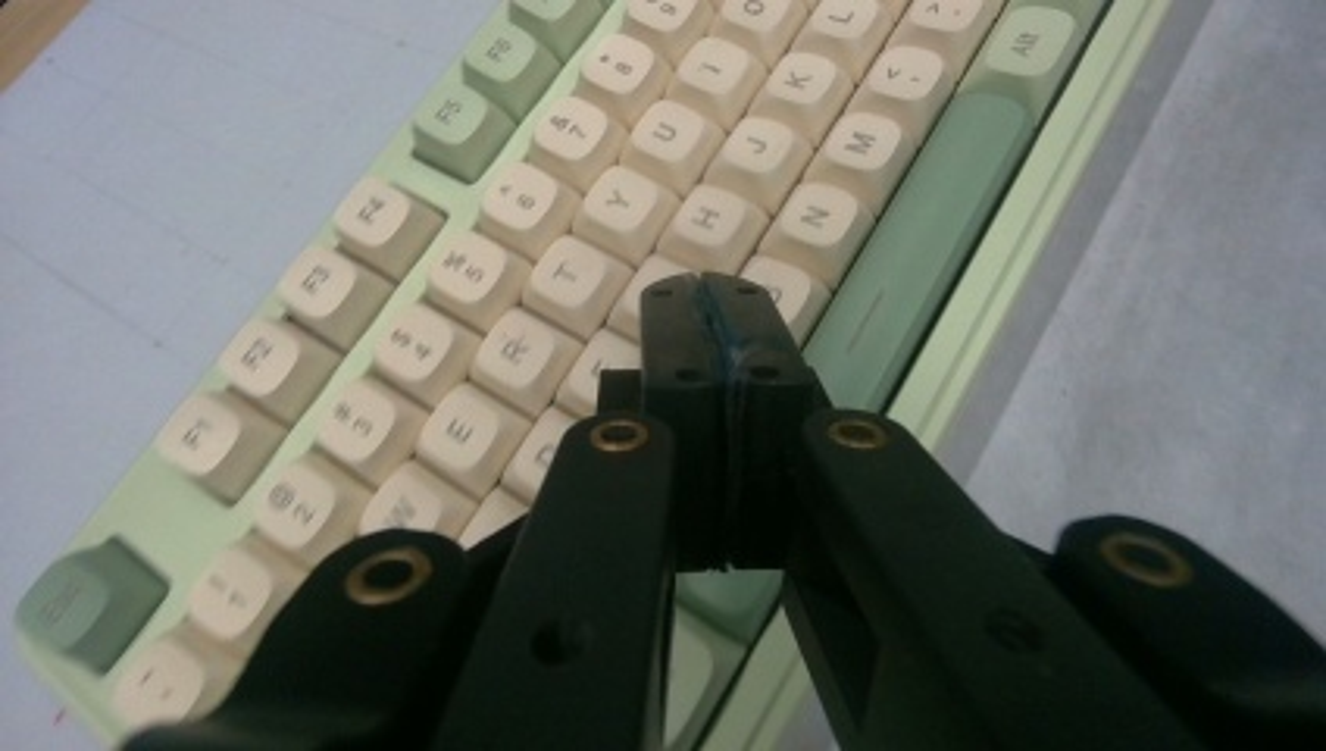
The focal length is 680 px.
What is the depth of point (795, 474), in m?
0.082
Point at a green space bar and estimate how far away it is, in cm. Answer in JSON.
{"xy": [921, 236], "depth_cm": 14.1}
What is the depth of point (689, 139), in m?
0.159
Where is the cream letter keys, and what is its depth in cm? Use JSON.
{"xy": [627, 214], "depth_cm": 15.5}
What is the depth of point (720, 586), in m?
0.115
